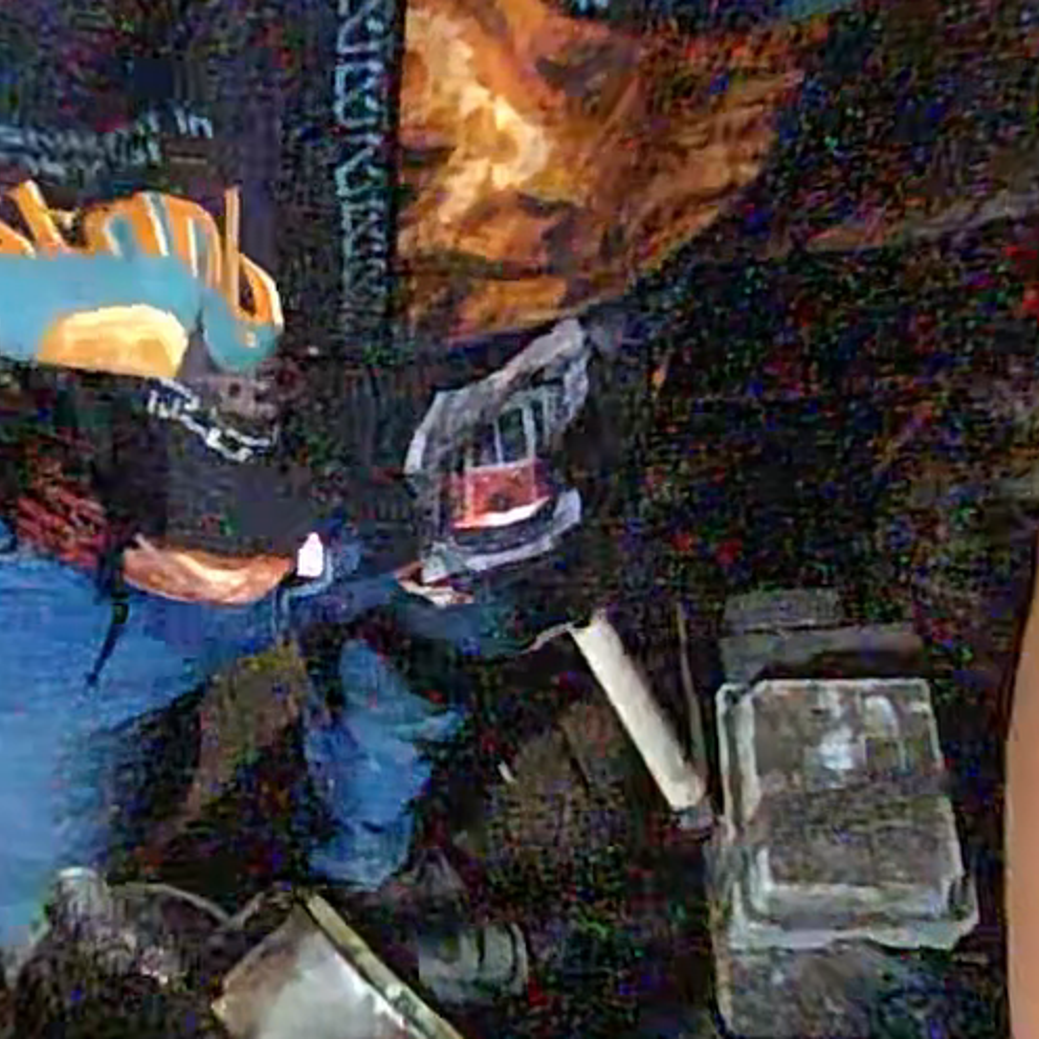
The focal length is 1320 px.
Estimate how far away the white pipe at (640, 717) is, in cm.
64.7
